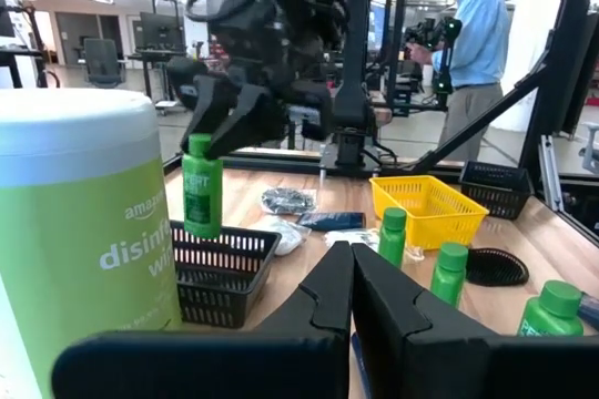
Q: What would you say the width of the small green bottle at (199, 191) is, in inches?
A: Looks like 1.3 in.
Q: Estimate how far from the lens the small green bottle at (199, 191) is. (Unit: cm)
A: I'd estimate 31.7 cm.
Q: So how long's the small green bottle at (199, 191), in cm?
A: Around 9.5 cm long.
